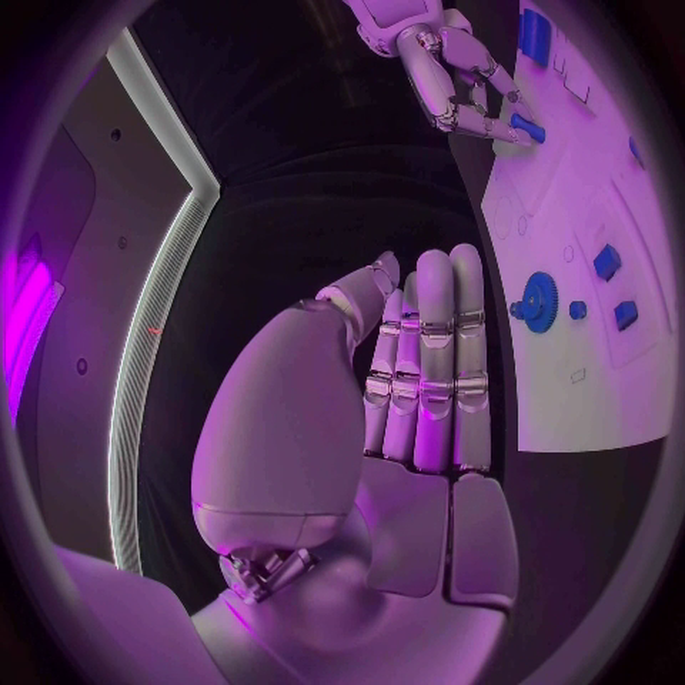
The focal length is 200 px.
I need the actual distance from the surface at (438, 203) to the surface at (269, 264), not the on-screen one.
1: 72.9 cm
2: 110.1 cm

1

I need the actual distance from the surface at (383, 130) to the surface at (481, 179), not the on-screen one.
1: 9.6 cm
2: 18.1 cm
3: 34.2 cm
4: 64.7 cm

4

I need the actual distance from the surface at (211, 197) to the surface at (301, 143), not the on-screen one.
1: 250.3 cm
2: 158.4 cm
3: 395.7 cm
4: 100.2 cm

4

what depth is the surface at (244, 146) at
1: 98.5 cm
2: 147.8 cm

1

